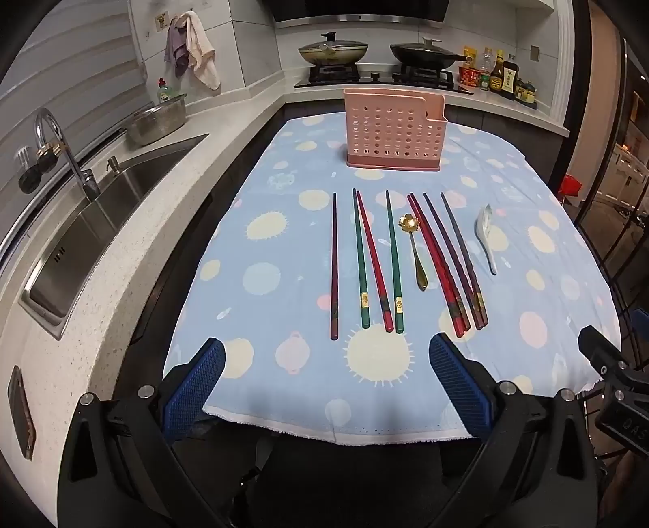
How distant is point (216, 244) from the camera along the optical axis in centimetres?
34.3

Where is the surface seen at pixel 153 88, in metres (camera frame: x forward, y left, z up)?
(0.674, 0.739, 0.752)

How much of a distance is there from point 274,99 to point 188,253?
66.1 cm

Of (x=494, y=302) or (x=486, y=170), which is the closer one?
(x=494, y=302)

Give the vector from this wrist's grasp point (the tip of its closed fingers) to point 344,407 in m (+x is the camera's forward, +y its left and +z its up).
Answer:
(0.061, -0.017, -0.091)

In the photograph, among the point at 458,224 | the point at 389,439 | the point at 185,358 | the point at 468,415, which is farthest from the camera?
the point at 458,224

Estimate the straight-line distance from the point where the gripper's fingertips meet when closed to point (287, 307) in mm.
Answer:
142

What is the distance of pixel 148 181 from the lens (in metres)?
0.60

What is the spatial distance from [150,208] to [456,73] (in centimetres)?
157.2

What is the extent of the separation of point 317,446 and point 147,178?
2.622ft

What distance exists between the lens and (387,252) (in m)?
0.30

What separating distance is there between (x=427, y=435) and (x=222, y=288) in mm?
276

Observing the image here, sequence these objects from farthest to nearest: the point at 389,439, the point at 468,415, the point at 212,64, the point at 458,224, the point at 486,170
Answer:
the point at 212,64, the point at 486,170, the point at 458,224, the point at 389,439, the point at 468,415

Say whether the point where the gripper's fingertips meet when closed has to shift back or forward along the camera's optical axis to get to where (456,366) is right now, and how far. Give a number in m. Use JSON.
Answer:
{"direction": "back", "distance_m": 0.052}

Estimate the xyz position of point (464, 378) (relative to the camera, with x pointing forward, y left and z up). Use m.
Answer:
(0.072, -0.050, -0.041)

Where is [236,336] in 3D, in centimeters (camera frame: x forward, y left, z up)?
(24.7, 9.5, -7.7)

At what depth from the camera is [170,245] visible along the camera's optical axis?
30.6 centimetres

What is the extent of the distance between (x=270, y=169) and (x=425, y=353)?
0.42 m

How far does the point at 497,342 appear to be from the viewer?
8.26 inches

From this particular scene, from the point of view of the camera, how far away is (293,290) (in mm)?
280

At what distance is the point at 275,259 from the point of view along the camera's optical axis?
31.3 cm

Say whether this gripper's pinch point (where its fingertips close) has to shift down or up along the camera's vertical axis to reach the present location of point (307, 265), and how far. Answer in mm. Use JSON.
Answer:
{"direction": "up", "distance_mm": 32}

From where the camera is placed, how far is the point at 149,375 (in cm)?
24.0

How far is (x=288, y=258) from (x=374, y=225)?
12.5cm

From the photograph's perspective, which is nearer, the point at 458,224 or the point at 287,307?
the point at 287,307

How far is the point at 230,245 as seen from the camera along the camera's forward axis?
1.111 feet

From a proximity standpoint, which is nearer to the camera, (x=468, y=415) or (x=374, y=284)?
(x=468, y=415)
